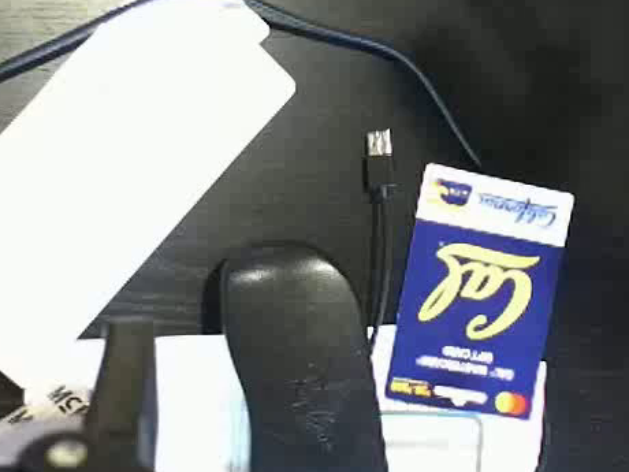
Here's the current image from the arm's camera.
- sensor-to-box at x=90, y=177 distance: 0.494 meters
- straight-line distance the spot at x=105, y=307 to the spot at x=274, y=449: 0.111 meters
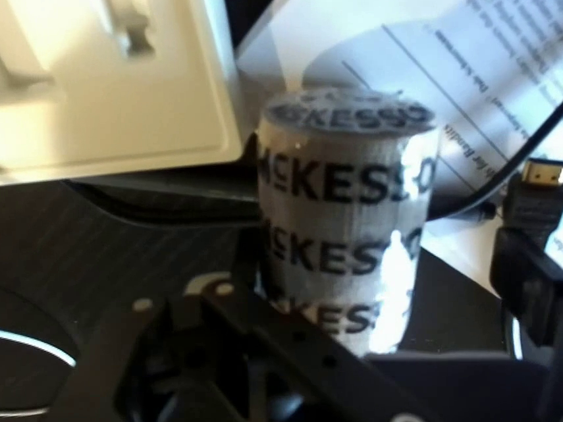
- sensor-to-spot at x=260, y=45 distance: 0.143 meters
- straight-line distance the pale box at x=118, y=163 to the spot at x=402, y=365: 0.105 meters
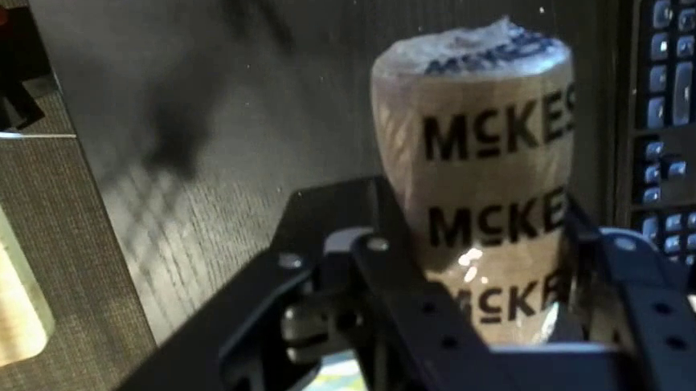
- sensor-to-spot at x=587, y=347 distance: 0.099 meters
- straight-line distance the spot at x=122, y=284 to the spot at x=587, y=347: 1.304 meters
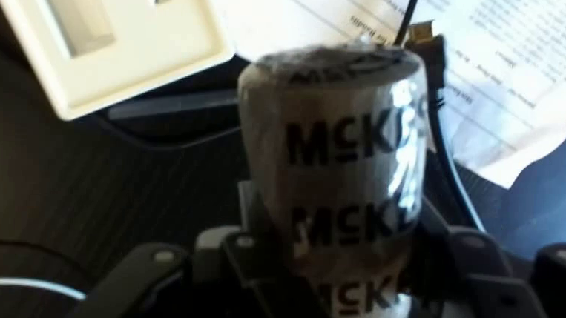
- sensor-to-spot at x=100, y=164 distance: 0.290 meters
- straight-line distance the box at x=165, y=43 to the roll at x=340, y=184: 0.155 meters
